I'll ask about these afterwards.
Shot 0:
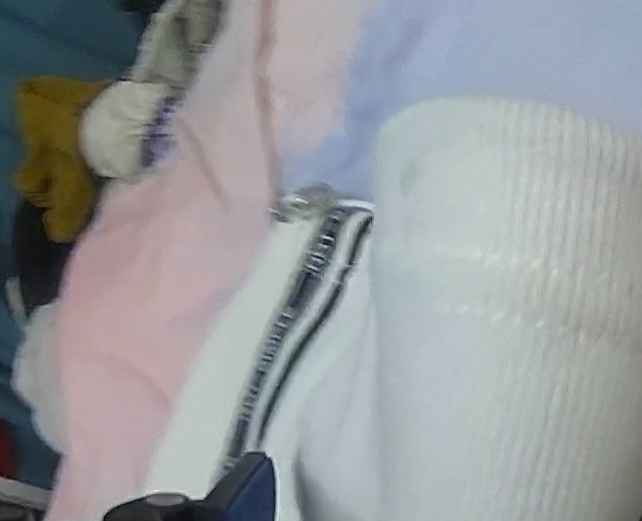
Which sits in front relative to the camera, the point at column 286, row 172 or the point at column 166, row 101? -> The point at column 286, row 172.
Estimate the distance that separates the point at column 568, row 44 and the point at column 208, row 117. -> I get 26.7 centimeters.
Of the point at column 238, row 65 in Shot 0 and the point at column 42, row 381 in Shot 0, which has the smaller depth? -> Pretty sure it's the point at column 238, row 65 in Shot 0.
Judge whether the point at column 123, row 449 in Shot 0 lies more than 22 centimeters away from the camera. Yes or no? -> Yes
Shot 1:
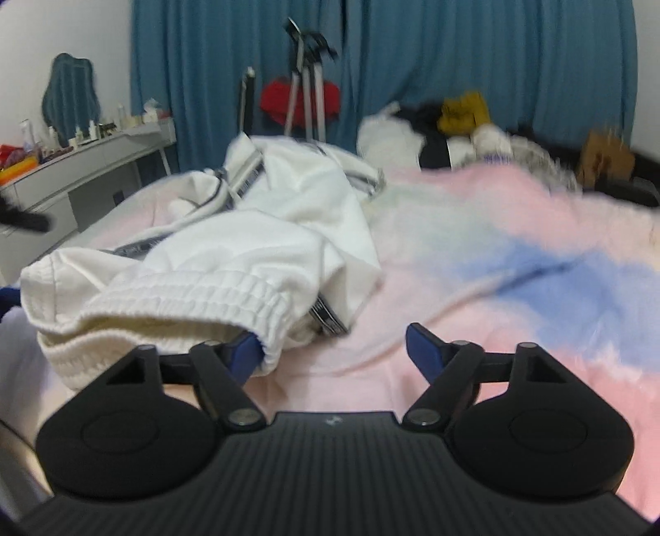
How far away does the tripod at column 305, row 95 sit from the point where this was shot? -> That's 130.9 centimeters.
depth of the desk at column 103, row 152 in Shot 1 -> About 107.4 centimeters from the camera.
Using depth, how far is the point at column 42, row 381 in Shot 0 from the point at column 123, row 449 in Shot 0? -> Somewhere around 88.4 centimeters.
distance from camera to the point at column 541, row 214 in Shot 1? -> Somewhere near 41.6 centimeters.
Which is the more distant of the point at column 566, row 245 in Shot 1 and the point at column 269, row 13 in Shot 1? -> the point at column 269, row 13 in Shot 1
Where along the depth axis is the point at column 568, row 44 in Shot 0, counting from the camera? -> It's 18.1 centimeters away.
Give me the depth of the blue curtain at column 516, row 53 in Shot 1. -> Maybe 106.5 centimeters.
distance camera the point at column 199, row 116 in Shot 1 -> Close to 158.9 centimeters.
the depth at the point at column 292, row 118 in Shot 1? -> 127.8 centimeters from the camera.
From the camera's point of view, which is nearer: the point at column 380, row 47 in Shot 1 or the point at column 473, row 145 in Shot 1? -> That would be the point at column 473, row 145 in Shot 1.
